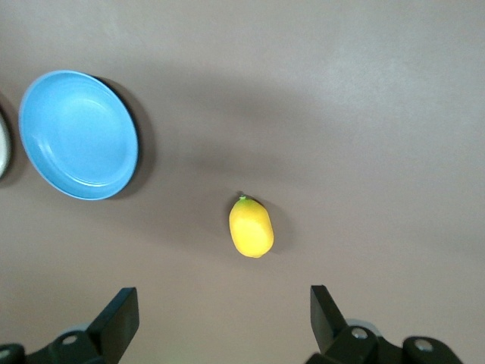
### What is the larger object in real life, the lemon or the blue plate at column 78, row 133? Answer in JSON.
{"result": "blue plate"}

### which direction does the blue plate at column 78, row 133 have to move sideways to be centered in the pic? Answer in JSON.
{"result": "right"}

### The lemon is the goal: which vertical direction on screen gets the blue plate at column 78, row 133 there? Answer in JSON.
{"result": "down"}

